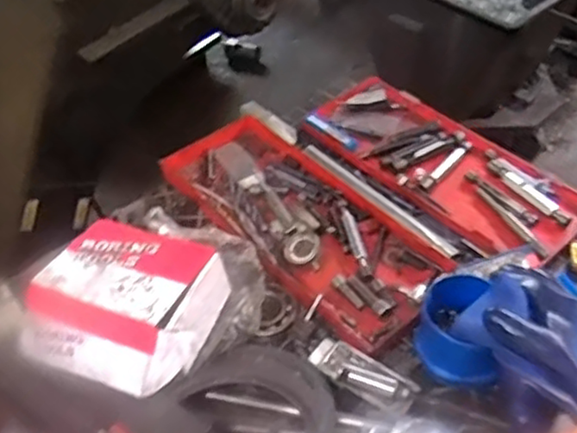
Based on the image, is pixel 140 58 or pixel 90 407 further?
pixel 140 58

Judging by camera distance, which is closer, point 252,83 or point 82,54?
point 82,54

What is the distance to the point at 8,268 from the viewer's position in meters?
1.027

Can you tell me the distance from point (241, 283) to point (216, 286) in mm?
51

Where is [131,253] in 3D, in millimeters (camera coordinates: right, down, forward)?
(-152, 36, 646)

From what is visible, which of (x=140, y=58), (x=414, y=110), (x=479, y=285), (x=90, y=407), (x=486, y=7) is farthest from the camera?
(x=140, y=58)

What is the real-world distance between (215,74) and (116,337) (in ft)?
5.873

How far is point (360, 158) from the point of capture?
867mm

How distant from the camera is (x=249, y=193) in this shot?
83.8cm

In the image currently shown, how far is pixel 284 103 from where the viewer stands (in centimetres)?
234.2

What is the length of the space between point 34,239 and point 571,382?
2.686ft

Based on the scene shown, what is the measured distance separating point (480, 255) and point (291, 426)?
0.305 metres

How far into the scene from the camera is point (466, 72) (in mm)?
1743

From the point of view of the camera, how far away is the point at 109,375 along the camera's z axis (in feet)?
1.921

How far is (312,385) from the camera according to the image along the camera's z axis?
0.636m

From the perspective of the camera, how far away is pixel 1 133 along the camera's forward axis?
42.73 inches

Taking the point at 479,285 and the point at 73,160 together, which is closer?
the point at 479,285

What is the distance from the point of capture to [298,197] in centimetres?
82.0

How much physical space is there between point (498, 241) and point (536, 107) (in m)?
1.200

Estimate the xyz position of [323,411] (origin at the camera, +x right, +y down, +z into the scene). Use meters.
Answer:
(0.033, 0.182, 0.616)

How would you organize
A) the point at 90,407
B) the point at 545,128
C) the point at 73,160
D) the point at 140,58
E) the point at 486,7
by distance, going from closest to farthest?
1. the point at 90,407
2. the point at 73,160
3. the point at 486,7
4. the point at 545,128
5. the point at 140,58

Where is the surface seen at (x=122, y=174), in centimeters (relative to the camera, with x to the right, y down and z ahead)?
(-44.4, -11.2, 178.2)

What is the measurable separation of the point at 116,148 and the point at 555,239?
1.308 metres
